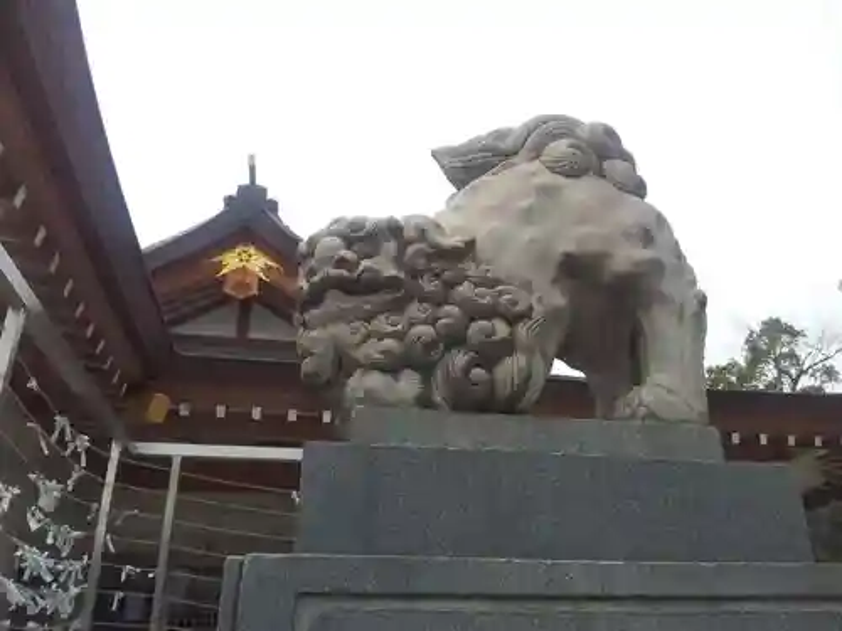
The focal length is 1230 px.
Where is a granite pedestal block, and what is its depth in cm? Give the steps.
Pixel: (548, 509)
Endpoints: (305, 498), (805, 524)
Span in the image = sqrt((805 - 305)**2 + (524 - 498)**2) = 501 px
Real span ~ 125.0 cm
Distance = focal length * real span / span in the image = 1230 * 125.0 / 501 = 306.9 cm
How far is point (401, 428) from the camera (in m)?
3.174
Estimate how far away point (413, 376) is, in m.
3.273
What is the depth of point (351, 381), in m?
3.281
